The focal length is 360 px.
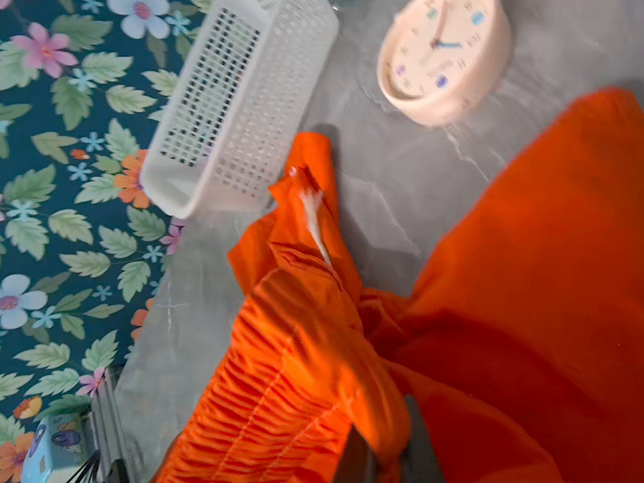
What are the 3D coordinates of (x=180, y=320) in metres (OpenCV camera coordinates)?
(-0.214, 0.114, 0.621)

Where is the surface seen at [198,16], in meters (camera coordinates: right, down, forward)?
(-0.226, -0.402, 0.693)

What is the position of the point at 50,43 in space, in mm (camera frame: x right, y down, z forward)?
(-411, -291, 614)

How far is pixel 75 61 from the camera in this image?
63.6 centimetres

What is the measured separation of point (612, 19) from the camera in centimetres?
21.4

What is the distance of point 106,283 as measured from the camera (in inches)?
29.97

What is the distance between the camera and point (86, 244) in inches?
28.59

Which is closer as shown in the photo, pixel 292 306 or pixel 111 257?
pixel 292 306

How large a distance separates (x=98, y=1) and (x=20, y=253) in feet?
1.334

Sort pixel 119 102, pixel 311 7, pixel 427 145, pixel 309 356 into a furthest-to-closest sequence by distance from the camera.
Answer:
1. pixel 119 102
2. pixel 311 7
3. pixel 427 145
4. pixel 309 356

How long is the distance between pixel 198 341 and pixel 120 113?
413 millimetres

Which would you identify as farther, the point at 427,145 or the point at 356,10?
the point at 356,10

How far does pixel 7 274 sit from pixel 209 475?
28.55 inches

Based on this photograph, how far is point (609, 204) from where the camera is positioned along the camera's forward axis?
0.166m

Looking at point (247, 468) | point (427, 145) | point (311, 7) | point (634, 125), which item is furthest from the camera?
point (311, 7)

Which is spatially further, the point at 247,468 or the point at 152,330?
the point at 152,330

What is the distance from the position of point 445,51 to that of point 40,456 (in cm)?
84.9

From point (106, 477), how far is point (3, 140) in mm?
505

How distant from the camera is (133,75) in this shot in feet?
2.225

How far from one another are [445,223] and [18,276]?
0.725 meters

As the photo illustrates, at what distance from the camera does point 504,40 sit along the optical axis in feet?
0.854

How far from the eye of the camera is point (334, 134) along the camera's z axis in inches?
17.18

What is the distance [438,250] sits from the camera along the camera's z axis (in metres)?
0.250
